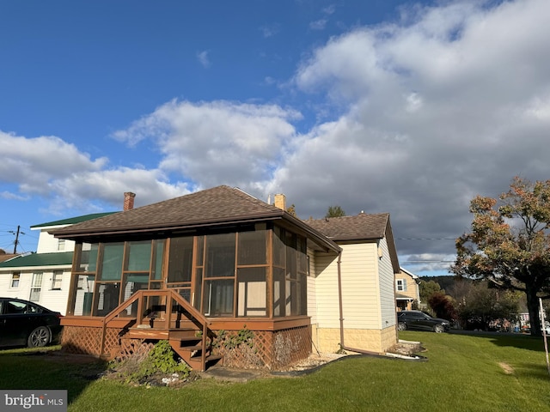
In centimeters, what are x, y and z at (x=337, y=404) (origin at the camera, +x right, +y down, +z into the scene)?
(96, 308, 597)

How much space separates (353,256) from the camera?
551 inches

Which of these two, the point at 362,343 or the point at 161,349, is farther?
the point at 362,343

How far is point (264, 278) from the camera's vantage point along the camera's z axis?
975cm

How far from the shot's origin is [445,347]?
49.6ft

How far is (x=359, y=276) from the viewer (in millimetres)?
13758

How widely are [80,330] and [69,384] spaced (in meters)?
4.02

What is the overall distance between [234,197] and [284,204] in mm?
2177

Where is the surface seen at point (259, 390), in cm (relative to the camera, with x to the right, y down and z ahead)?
(-28, 323, 676)

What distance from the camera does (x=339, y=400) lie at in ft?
20.3

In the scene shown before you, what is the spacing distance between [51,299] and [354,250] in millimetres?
16012

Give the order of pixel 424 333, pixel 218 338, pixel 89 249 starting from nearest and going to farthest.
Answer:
pixel 218 338, pixel 89 249, pixel 424 333

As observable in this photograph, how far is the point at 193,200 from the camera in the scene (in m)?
12.5

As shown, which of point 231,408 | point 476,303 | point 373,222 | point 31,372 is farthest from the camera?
point 476,303

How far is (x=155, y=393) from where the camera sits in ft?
21.4

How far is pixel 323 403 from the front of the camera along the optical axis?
5992mm

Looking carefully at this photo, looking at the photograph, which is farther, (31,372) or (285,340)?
(285,340)

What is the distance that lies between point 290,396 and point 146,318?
209 inches

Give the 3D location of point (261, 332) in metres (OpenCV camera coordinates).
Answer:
(-0.31, 2.93, 8.93)

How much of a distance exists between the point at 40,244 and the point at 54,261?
3764 mm

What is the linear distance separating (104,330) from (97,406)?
431 centimetres

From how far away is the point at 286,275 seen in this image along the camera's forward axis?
10523mm

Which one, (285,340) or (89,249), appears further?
(89,249)
